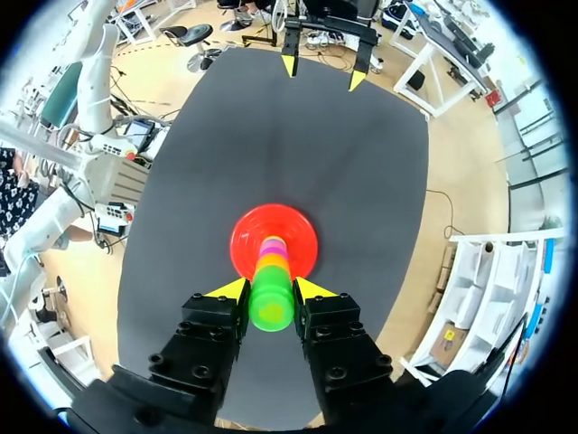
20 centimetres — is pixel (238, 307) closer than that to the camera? yes
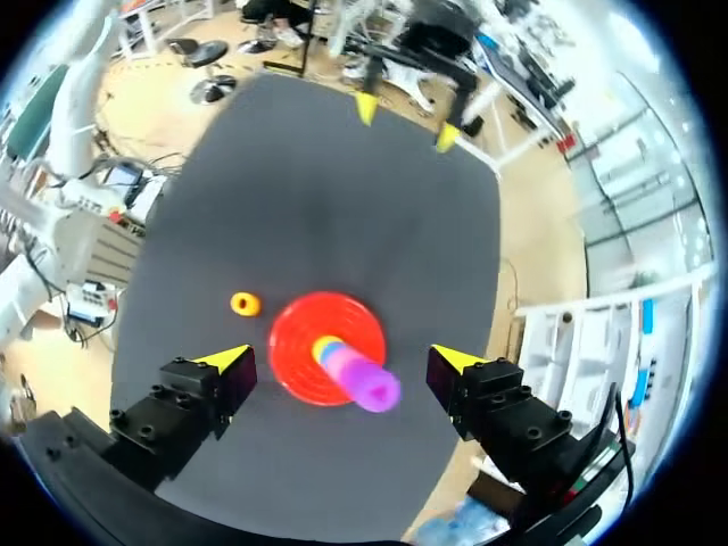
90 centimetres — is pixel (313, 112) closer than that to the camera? yes
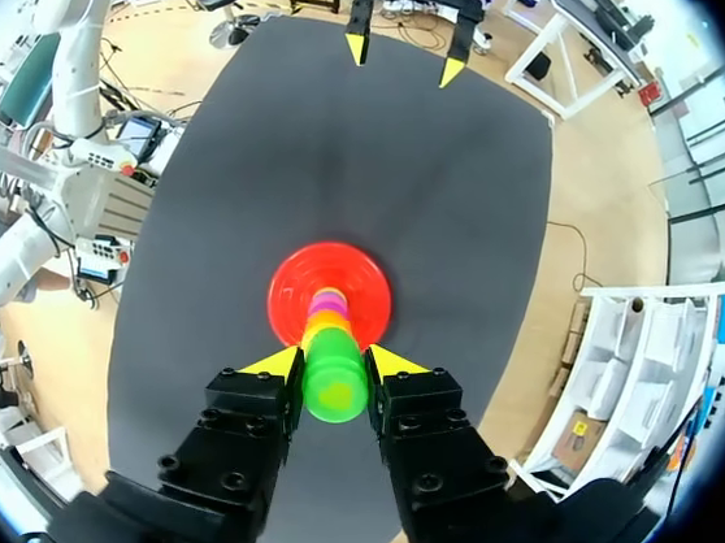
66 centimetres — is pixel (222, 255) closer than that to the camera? yes
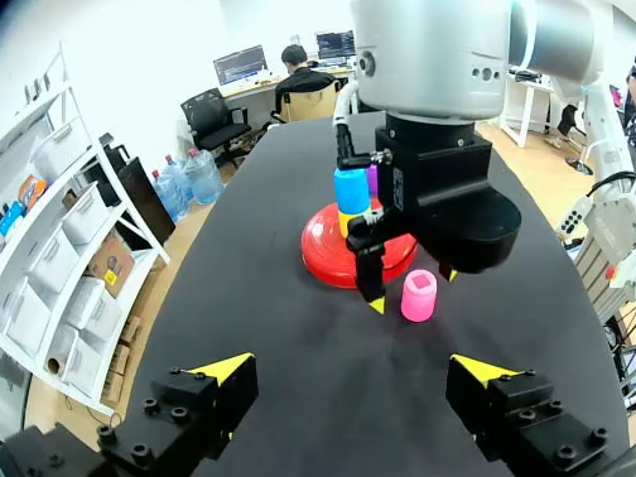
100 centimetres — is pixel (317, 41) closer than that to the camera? no
